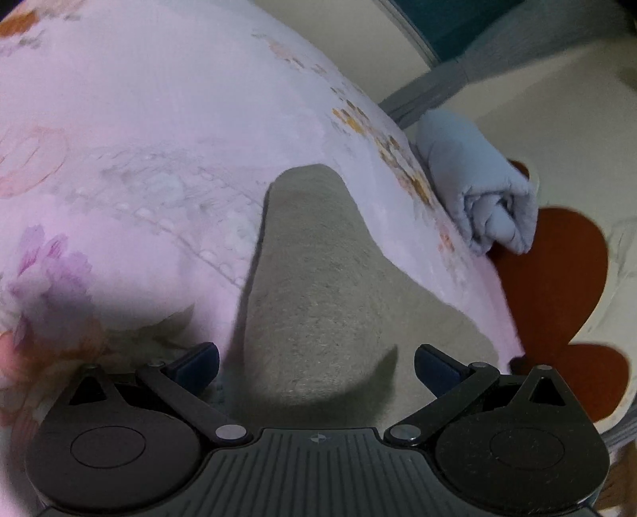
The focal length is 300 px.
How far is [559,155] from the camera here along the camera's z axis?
1.039m

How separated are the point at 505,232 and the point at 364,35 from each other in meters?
1.165

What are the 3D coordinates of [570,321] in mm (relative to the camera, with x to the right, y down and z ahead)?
(947, 168, 810)

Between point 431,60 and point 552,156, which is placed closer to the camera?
point 552,156

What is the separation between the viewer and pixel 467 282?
25.21 inches

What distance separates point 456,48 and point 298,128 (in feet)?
5.438

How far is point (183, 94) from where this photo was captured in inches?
6.68

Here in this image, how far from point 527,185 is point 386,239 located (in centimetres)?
77.7

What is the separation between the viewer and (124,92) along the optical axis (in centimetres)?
12.5

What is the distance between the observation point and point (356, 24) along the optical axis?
106.6 centimetres

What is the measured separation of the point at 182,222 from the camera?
0.124 meters

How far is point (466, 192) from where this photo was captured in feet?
2.606

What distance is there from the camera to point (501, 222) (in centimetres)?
89.4

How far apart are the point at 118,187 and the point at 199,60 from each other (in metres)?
0.200

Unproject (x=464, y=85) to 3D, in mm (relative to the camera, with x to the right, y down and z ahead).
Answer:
(838, -1099, 1295)

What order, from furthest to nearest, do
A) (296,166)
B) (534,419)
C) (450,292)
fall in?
(450,292) → (296,166) → (534,419)

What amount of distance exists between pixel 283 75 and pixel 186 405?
0.427 meters

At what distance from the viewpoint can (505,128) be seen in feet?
4.409

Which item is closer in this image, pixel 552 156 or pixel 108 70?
pixel 108 70

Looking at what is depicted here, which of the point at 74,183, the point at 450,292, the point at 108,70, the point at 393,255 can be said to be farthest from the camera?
the point at 450,292

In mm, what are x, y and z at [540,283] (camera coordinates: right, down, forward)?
(878, 27, 937)

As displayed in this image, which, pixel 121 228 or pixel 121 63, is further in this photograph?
pixel 121 63

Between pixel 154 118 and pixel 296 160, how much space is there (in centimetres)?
13.7
